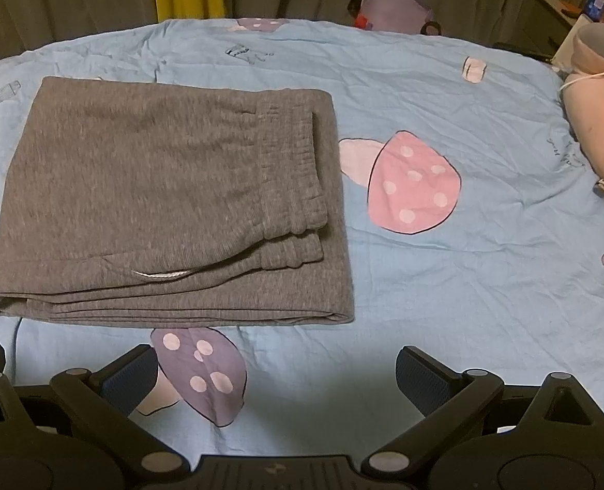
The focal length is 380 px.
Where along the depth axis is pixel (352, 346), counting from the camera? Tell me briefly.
I'd estimate 33 cm.

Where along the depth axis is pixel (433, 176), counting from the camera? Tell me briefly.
I'd estimate 43 cm.

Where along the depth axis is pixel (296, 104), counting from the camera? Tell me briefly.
I'd estimate 35 cm.

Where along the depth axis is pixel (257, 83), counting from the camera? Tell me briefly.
I'd estimate 49 cm.

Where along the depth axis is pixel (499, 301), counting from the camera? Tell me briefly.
I'd estimate 36 cm.

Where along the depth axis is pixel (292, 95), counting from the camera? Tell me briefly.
I'd estimate 35 cm.

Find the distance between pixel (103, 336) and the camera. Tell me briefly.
Pixel (103, 336) sits about 31 cm away.

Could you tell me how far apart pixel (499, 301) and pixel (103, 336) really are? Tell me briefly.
Close to 39 cm.

